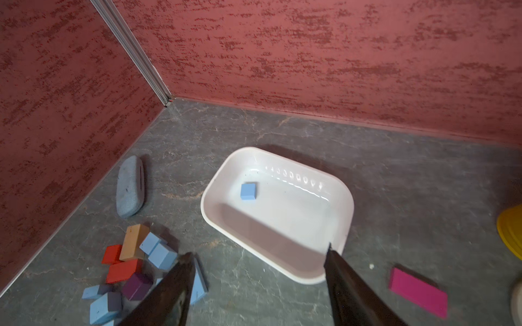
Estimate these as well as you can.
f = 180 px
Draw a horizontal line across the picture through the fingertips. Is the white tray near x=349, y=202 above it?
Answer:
yes
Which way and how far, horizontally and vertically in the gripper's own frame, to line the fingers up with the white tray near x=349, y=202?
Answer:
right by 142 millimeters / down by 96 millimeters
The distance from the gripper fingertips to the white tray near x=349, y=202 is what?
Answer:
240 millimeters
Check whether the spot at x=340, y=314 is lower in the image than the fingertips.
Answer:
yes
